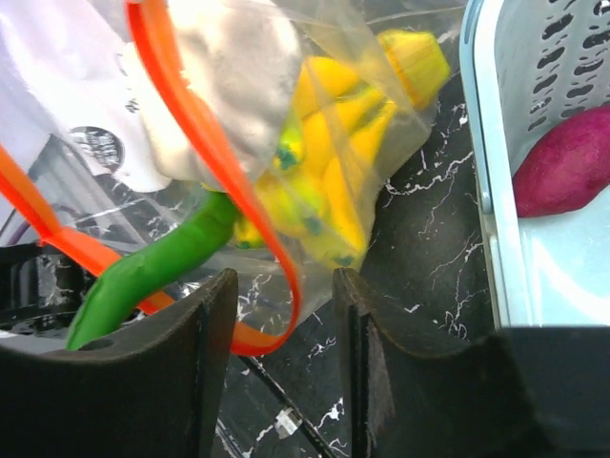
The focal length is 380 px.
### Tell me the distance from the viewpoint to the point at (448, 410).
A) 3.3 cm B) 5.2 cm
B

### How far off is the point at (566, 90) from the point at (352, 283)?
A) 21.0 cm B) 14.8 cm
A

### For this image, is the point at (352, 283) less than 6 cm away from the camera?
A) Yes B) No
B

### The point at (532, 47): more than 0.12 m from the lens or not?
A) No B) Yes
B

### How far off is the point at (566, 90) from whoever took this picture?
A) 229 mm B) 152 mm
A

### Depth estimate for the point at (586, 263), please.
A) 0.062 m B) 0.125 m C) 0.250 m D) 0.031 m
C

